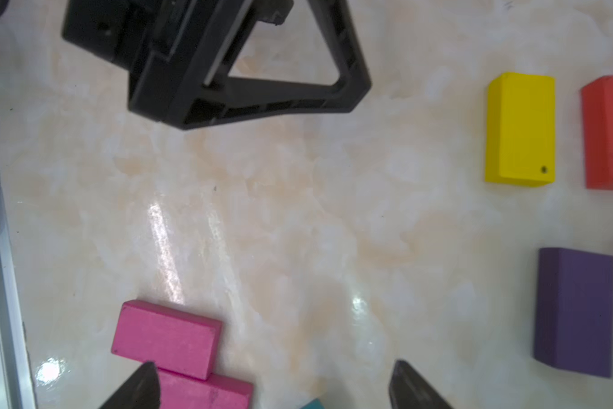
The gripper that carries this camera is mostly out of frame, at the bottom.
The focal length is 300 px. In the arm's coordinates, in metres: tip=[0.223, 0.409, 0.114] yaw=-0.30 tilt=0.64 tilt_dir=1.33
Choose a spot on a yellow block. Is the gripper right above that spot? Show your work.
Yellow block: at (520, 145)
Spot straight below the gripper: (281, 325)
Gap right in the picture ≈ 0.141 m
Gap up in the picture ≈ 0.101 m
Picture right, in the arm's axes = (cos(yaw), sin(yaw)) = (cos(-0.30), sin(-0.30)) = (0.955, -0.296)
Picture up, in the arm's axes = (-sin(yaw), cos(yaw)) = (0.296, 0.955)
Move = gap right × picture right + gap up × picture up = 0.141 × (0.955, -0.296) + 0.101 × (0.296, 0.955) = (0.165, 0.055) m
Goal = tip + move = (0.223, 0.409) + (0.165, 0.055) = (0.388, 0.464) m
Length of the move = √(0.165² + 0.055²) = 0.174 m
Lined up (within 0.02 m)? 0.174 ≥ 0.02, so no
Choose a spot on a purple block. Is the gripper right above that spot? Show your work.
Purple block: at (574, 325)
Spot straight below the gripper: (281, 325)
Gap right in the picture ≈ 0.160 m
Gap up in the picture ≈ 0.006 m
Picture right, in the arm's axes = (cos(yaw), sin(yaw)) = (cos(-0.30), sin(-0.30)) = (0.955, -0.296)
Picture up, in the arm's axes = (-sin(yaw), cos(yaw)) = (0.296, 0.955)
Move = gap right × picture right + gap up × picture up = 0.160 × (0.955, -0.296) + 0.006 × (0.296, 0.955) = (0.155, -0.042) m
Goal = tip + move = (0.223, 0.409) + (0.155, -0.042) = (0.378, 0.367) m
Length of the move = √(0.155² + (-0.042)²) = 0.161 m
Lined up (within 0.02 m)? 0.161 ≥ 0.02, so no
